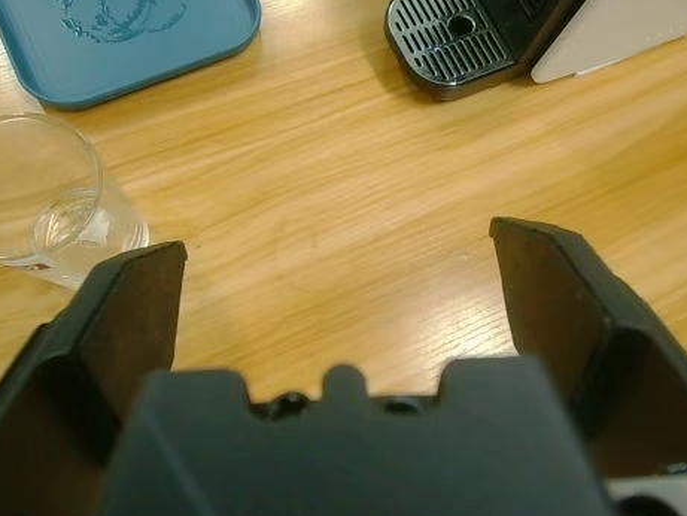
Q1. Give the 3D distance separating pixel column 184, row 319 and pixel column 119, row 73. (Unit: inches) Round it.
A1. 7 in

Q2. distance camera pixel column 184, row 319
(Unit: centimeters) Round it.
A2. 27 cm

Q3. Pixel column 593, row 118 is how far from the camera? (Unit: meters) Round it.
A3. 0.35 m

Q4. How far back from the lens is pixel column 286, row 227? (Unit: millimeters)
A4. 294 mm

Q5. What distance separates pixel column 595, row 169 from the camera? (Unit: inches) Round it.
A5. 13 in

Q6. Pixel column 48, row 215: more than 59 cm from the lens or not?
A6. no

